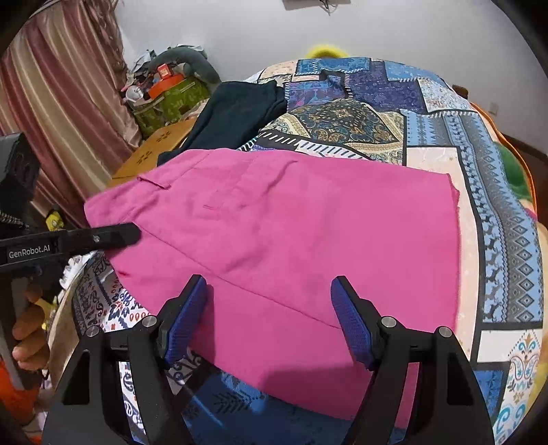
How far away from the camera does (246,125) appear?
0.357 m

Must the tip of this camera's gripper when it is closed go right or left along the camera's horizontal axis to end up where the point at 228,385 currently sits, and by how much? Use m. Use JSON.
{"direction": "left", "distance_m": 0.021}

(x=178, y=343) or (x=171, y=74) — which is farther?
(x=171, y=74)

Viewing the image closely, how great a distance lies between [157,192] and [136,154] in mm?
794

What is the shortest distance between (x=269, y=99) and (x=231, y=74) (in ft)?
4.444

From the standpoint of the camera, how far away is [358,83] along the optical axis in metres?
0.436

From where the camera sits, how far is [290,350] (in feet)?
0.304

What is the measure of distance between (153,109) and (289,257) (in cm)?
174.4

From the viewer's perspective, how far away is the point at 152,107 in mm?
1279

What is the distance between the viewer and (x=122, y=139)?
135.4 centimetres

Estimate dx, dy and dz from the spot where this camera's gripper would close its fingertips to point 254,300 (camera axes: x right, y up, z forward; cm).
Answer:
(-0.8, -0.4, -1.7)

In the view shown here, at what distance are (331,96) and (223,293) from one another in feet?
1.874

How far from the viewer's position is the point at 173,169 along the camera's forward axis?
212 millimetres

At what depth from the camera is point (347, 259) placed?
119 millimetres

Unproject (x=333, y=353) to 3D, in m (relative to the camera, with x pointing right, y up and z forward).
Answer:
(0.033, -0.064, 0.089)

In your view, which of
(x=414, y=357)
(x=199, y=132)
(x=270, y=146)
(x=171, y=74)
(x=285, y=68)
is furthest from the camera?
(x=171, y=74)

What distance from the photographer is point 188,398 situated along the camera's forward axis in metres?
0.076

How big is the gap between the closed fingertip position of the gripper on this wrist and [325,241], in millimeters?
45

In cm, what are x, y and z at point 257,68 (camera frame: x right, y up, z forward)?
(-7.4, 117.4, 124.6)

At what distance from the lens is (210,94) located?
4.967ft

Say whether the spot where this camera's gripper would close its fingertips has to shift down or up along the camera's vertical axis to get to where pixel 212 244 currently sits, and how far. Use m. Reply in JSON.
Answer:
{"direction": "up", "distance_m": 0.025}

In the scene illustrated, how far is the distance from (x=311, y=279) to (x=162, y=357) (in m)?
0.086

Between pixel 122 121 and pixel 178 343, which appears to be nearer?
pixel 178 343

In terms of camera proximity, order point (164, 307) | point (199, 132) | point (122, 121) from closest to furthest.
point (164, 307) < point (199, 132) < point (122, 121)

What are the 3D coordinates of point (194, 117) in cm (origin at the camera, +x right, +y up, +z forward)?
(-33.7, 50.6, 84.4)

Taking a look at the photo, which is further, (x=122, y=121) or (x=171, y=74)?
(x=122, y=121)

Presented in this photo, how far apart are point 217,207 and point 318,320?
4.42 inches
